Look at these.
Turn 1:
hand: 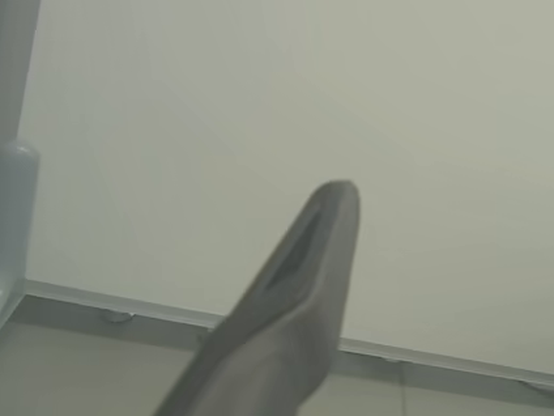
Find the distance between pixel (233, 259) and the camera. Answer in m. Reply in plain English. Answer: 0.785 m or so.
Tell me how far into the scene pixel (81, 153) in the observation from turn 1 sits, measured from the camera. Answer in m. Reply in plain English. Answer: About 0.722 m from the camera.
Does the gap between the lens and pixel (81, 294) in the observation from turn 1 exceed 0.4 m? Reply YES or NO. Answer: YES.
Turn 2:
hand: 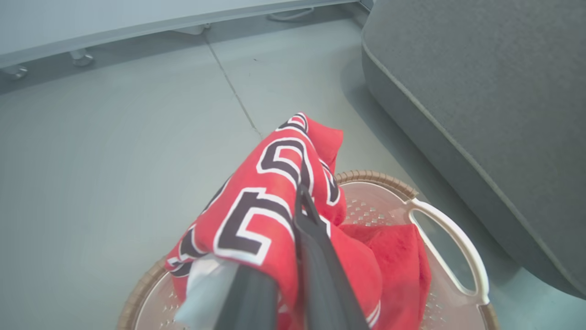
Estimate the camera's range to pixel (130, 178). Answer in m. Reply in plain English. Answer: 0.359 m, roughly.
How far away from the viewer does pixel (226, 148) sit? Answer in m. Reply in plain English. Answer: Roughly 0.412 m from the viewpoint.
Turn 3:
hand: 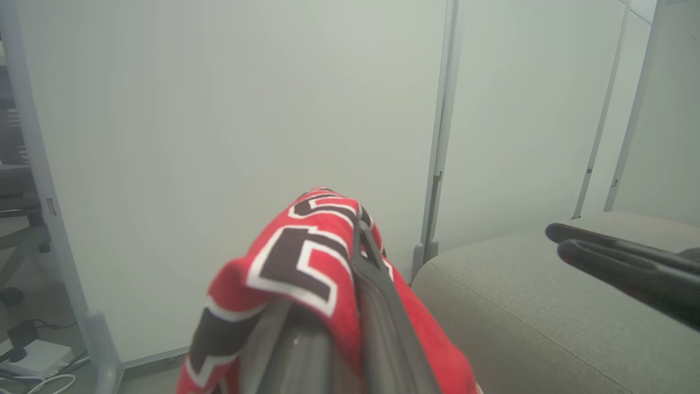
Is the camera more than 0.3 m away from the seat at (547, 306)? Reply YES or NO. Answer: YES.
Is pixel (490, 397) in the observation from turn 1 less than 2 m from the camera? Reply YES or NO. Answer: YES.
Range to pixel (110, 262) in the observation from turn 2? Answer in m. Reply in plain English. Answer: Roughly 0.301 m from the viewpoint.
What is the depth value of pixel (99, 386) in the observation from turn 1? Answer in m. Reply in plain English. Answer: Looks like 0.809 m.
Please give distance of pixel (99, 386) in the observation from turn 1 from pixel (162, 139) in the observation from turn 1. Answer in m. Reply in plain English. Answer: Looks like 0.283 m.
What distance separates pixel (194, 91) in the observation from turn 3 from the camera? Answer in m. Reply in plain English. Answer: Its depth is about 0.540 m.
